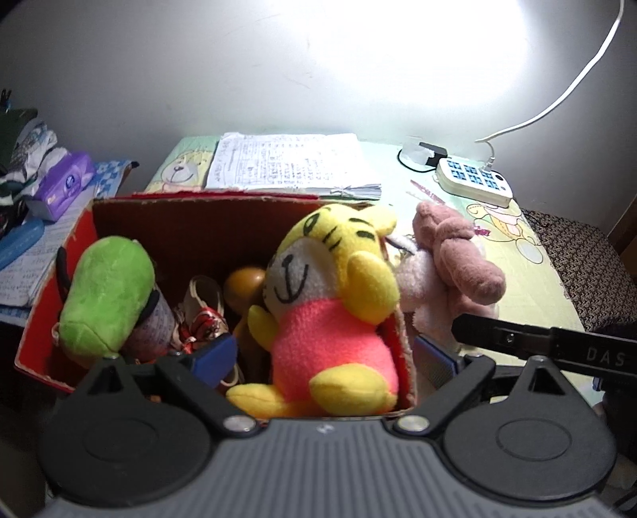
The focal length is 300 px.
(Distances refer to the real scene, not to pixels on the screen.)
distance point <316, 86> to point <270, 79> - 0.10 m.
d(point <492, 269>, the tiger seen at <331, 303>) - 0.14 m.
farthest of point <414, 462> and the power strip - The power strip.
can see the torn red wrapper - Nope.
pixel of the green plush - <106, 291>
